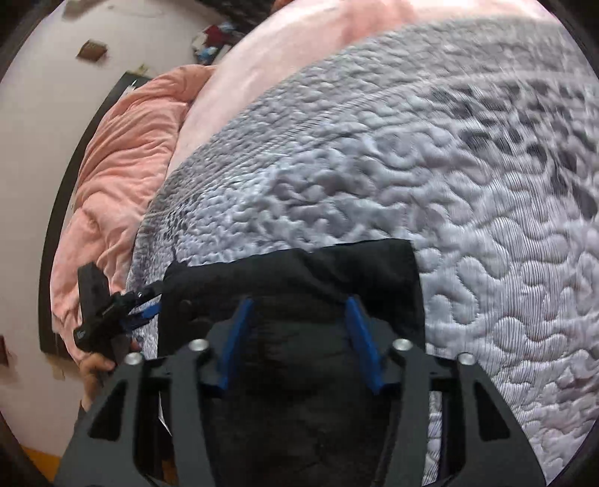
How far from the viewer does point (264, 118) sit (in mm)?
334

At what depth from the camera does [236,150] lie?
0.361 metres

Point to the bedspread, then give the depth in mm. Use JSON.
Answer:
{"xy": [412, 150], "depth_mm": 180}

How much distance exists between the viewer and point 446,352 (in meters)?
0.133

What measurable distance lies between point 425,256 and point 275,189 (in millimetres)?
189

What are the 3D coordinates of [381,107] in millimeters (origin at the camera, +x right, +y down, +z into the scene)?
(87, -149, 206)

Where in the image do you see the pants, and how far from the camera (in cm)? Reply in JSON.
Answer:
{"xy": [300, 281], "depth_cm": 18.9}

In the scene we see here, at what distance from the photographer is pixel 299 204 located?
0.811ft

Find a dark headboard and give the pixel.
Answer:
[60, 202]

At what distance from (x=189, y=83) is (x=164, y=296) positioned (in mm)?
1089

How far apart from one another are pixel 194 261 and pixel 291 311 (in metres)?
0.257

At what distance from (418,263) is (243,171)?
0.274 metres

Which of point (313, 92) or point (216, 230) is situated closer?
point (313, 92)

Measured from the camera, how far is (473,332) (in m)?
0.124

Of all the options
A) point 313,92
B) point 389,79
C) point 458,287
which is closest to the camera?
point 458,287

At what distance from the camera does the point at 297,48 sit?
353 millimetres

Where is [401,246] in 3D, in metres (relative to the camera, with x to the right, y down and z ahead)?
(0.077, 0.001, 0.166)

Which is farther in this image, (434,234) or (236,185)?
(236,185)

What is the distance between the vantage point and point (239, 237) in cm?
30.3

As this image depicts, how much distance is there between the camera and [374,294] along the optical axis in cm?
16.6

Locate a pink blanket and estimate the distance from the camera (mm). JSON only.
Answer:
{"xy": [124, 157], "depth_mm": 637}
